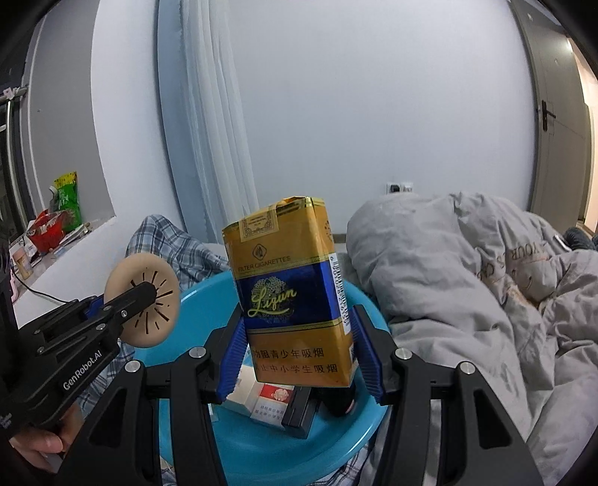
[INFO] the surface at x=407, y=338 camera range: 24.5 centimeters.
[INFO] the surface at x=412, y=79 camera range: 90.1 centimeters.
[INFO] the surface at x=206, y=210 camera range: 81.9 centimeters.
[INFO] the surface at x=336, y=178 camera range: 129.2 centimeters.
